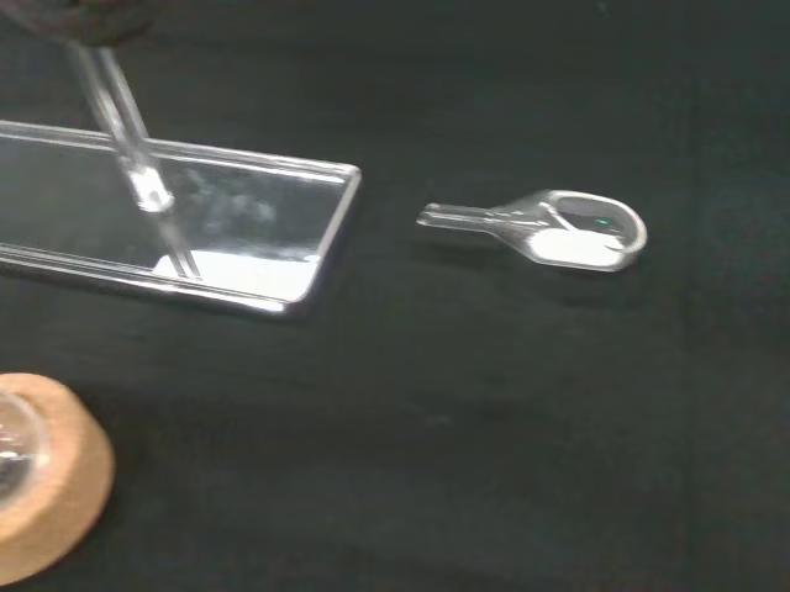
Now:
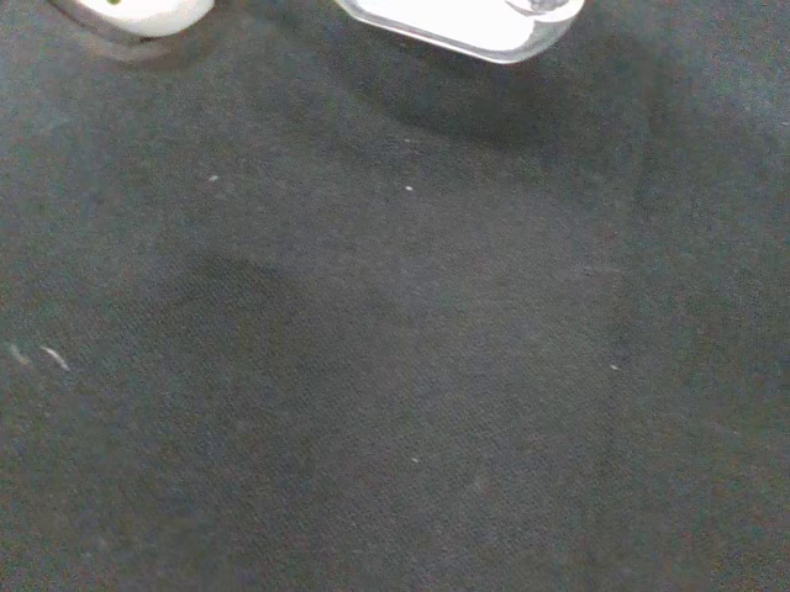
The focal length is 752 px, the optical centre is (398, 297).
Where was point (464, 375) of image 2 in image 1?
[624, 411]
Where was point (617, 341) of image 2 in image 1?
[694, 388]
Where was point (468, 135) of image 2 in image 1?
[603, 305]
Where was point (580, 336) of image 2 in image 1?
[676, 388]
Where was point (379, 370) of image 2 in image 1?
[584, 413]
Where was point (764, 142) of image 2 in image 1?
[755, 286]
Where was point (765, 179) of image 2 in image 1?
[758, 304]
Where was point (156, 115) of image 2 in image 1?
[460, 320]
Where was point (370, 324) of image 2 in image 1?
[576, 395]
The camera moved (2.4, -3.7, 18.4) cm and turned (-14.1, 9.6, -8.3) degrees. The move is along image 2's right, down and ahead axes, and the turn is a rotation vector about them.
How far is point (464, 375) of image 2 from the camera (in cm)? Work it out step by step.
In image 1: (624, 411)
Lens distortion: small
Corrected for the turn = (624, 411) rotated by (14.1, -9.6, 8.3) degrees = (486, 246)
Shift in y = 246 - 375 = -129 px
Pixels from centre = 246 - 297 = -51 px
Depth = (focal length * move down - pixels from centre * move ahead) / shift = (752 * (-3.7) - (-51) * 18.4) / (-129) = (-2782.4 - (-938.4)) / (-129) = -1844 / (-129) = 14.3 cm
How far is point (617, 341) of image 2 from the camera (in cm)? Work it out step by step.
In image 1: (694, 388)
Lens distortion: small
Corrected for the turn = (694, 388) rotated by (14.1, -9.6, 8.3) degrees = (553, 233)
Shift in y = 233 - 341 = -108 px
Pixels from centre = 233 - 297 = -64 px
Depth = (focal length * move down - pixels from centre * move ahead) / shift = (752 * (-3.7) - (-64) * 18.4) / (-108) = (-2782.4 - (-1177.6)) / (-108) = -1604.8 / (-108) = 14.9 cm
